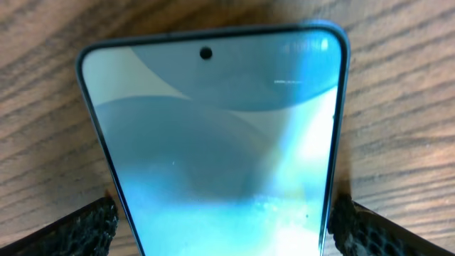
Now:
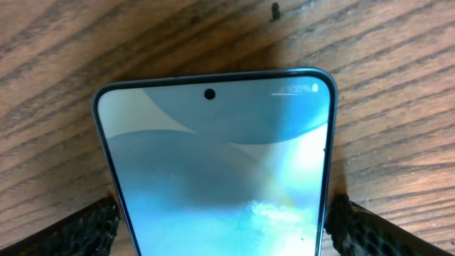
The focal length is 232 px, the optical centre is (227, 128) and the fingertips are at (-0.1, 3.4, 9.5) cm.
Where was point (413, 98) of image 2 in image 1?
[433, 60]
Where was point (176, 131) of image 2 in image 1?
[170, 97]
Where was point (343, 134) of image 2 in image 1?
[354, 101]
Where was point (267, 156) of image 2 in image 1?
[271, 126]
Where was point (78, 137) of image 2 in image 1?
[65, 107]
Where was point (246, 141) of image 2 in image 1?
[247, 108]
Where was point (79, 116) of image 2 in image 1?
[65, 84]
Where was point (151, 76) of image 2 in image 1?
[141, 33]
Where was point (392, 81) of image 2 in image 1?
[410, 40]
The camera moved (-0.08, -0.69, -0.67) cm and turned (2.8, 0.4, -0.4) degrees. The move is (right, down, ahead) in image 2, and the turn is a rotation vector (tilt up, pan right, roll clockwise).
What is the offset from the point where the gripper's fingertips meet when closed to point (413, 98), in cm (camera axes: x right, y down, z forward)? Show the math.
In image 1: (433, 60)
Lens distortion: small
Without the rotation = (433, 60) rotated by (-2.8, -0.4, 0.4) degrees = (428, 74)
Shift in y = 74 - 98 = -24 px
Pixels from centre = 74 - 128 = -54 px
Depth = (focal length * move down - pixels from centre * move ahead) / shift = (232 * (-0.69) - (-54) * (-0.67)) / (-24) = (-160.08 - 36.18) / (-24) = -196.26 / (-24) = 8.2 cm
Right of the camera = (x - centre x) * depth / focal length = (413 - 227) * 8.2 / 232 = 6.6 cm
Down from the camera = (y - centre y) * depth / focal length = (98 - 128) * 8.2 / 232 = -1.1 cm
From the fingertips = (right, down, depth) - fingertips = (6.6, -1.1, 8.2) - (-0.1, 3.4, 9.5) = (6.7, -4.5, -1.3) cm
Between the fingers? no
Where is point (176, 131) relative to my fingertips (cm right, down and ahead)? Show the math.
In image 1: (170, 97)
Lens distortion: small
Without the rotation = (170, 97) rotated by (-2.8, -0.4, 0.4) degrees = (169, 108)
Shift in y = 108 - 131 = -23 px
Pixels from centre = 108 - 128 = -20 px
Depth = (focal length * move down - pixels from centre * move ahead) / shift = (232 * (-0.69) - (-20) * (-0.67)) / (-23) = (-160.08 - 13.4) / (-23) = -173.48 / (-23) = 7.5 cm
Right of the camera = (x - centre x) * depth / focal length = (176 - 227) * 7.5 / 232 = -1.6 cm
Down from the camera = (y - centre y) * depth / focal length = (131 - 128) * 7.5 / 232 = 0.1 cm
From the fingertips = (right, down, depth) - fingertips = (-1.6, 0.1, 7.5) - (-0.1, 3.4, 9.5) = (-1.5, -3.3, -2.0) cm
Between the fingers? no
